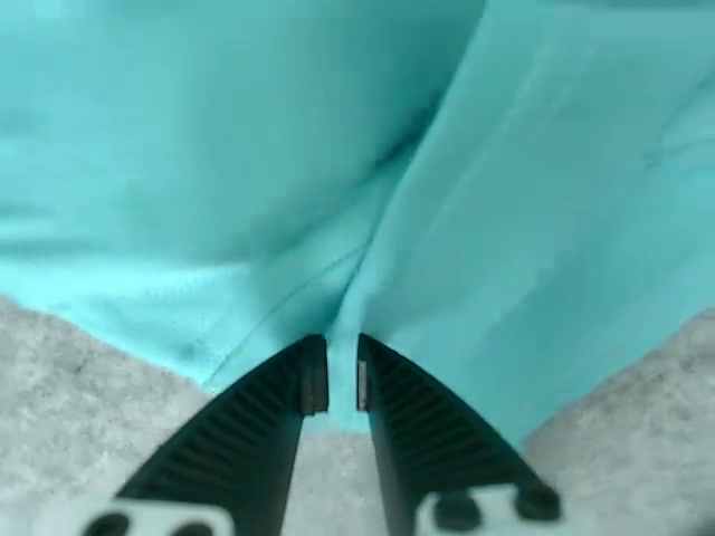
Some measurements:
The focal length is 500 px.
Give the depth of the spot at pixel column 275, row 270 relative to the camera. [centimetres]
12.9 centimetres
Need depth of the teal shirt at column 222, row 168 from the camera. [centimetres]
11.4 centimetres
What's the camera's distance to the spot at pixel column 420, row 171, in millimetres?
115 millimetres
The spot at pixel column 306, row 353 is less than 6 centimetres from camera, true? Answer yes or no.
no
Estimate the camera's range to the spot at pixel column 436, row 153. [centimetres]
11.3 centimetres
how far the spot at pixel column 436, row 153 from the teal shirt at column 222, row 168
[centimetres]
4.8 centimetres
